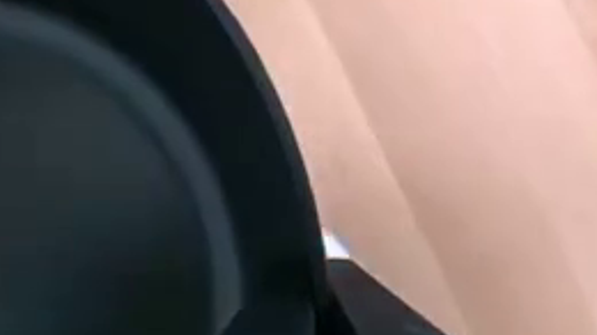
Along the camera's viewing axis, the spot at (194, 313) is 14.7 centimetres out.
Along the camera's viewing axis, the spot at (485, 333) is 31.2 centimetres out.
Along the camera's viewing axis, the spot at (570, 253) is 30.9 centimetres out.
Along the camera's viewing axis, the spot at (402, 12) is 32.9 centimetres out.
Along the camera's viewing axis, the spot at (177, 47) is 13.3 centimetres out.
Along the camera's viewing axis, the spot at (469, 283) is 31.4 centimetres out.
